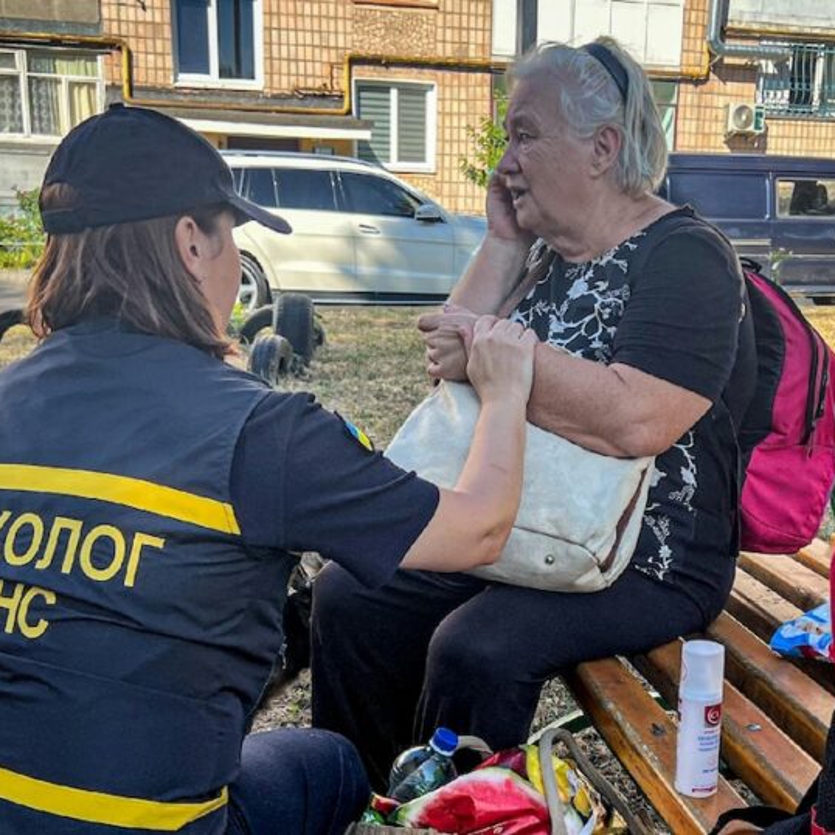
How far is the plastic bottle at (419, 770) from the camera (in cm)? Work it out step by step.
Endpoints: (387, 793), (459, 743)
True size ≈ 15.2 cm
Size in the image = √((459 - 387)² + (793 - 743)²) = 88 px
Focal length ≈ 1100 px
Depth = focal length × true size / size in the image = 1100 × 15.2 / 88 = 190.0 cm
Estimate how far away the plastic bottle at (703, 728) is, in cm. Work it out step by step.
Endpoints: (703, 638), (695, 797)
True size ≈ 25.5 cm
Size in the image = √((703 - 695)² + (797 - 638)²) = 159 px
Depth = focal length × true size / size in the image = 1100 × 25.5 / 159 = 176.4 cm
